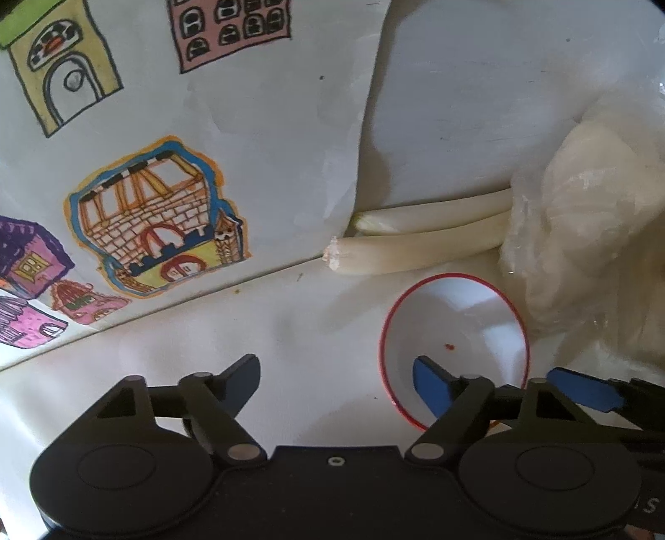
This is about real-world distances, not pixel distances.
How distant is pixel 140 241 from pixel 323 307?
0.114m

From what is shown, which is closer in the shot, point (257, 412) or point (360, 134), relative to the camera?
point (360, 134)

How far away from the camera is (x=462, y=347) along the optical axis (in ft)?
0.595

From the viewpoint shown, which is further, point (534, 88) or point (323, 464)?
point (534, 88)

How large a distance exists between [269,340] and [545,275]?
0.164 metres

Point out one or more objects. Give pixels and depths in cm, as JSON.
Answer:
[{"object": "red-rimmed white ceramic bowl", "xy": [454, 328], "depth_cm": 18.5}, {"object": "white table", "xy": [311, 333], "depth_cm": 18.6}]

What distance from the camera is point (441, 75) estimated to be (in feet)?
0.353

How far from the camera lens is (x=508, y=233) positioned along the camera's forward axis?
157mm

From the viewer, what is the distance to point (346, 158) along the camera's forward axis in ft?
0.452

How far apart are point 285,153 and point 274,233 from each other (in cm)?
5.2

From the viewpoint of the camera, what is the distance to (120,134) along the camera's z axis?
0.266 ft

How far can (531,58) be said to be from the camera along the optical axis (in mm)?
103

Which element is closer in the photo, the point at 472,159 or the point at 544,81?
the point at 544,81

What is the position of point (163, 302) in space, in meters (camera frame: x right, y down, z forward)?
(-0.109, 0.020, 0.181)

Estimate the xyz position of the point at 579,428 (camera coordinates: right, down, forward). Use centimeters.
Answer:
(5.9, 3.7, 5.0)

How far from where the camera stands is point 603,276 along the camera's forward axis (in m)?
0.117

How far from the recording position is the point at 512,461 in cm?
4.5

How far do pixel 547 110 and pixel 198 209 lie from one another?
0.208 meters
